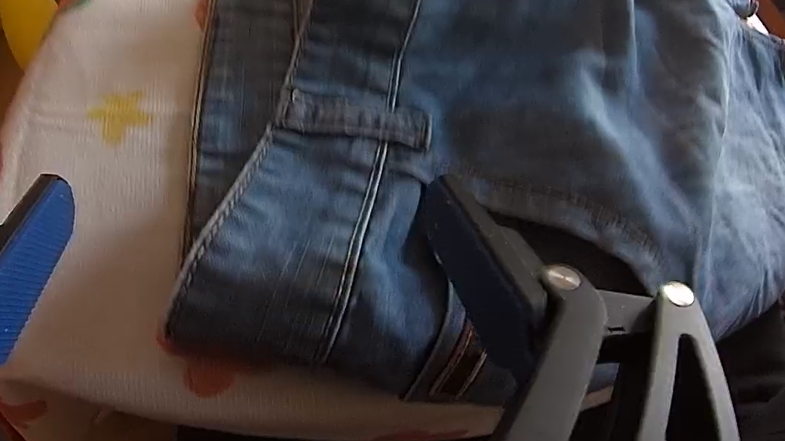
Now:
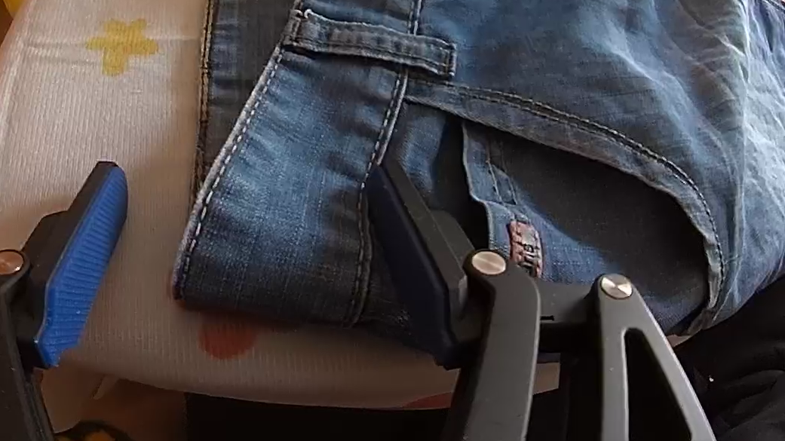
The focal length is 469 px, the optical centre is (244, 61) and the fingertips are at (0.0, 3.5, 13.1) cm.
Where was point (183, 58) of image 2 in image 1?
[175, 130]
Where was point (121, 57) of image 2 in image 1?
[119, 127]
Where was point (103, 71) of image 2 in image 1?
[102, 140]
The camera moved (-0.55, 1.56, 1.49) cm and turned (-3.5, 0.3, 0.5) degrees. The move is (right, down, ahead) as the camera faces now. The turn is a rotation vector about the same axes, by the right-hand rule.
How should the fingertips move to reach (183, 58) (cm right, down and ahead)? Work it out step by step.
Same point in image 1: (175, 130)
Lens distortion: small
With the camera's turn undone = (175, 130) rotated by (3.5, -0.3, -0.5) degrees = (173, 102)
Disparity in y = 102 - 58 = 44 px
Pixels from centre = 102 - 61 = 41 px
Depth = (focal length * move down - pixels from centre * move ahead) / disparity = (469 * 1.56 - 41 * 1.49) / 44 = (731.64 - 61.09) / 44 = 670.55 / 44 = 15.2 cm
Right of the camera = (x - centre x) * depth / focal length = (183 - 244) * 15.2 / 469 = -2.0 cm
Down from the camera = (y - centre y) * depth / focal length = (58 - 61) * 15.2 / 469 = -0.1 cm
Offset = (right, down, depth) - fingertips = (-2.0, -0.1, 15.2) - (0.0, 3.5, 13.1) = (-2.0, -3.6, 2.1) cm
Between the fingers? no
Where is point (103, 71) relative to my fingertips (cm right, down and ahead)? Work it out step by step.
Same point in image 1: (102, 140)
Lens distortion: too large to triangulate
Estimated depth ~ 14.4 cm
Right of the camera ~ -4.5 cm
Down from the camera ~ 0.3 cm
Offset = (right, down, depth) - fingertips = (-4.5, 0.3, 14.4) - (0.0, 3.5, 13.1) = (-4.5, -3.2, 1.3) cm
Between the fingers? no
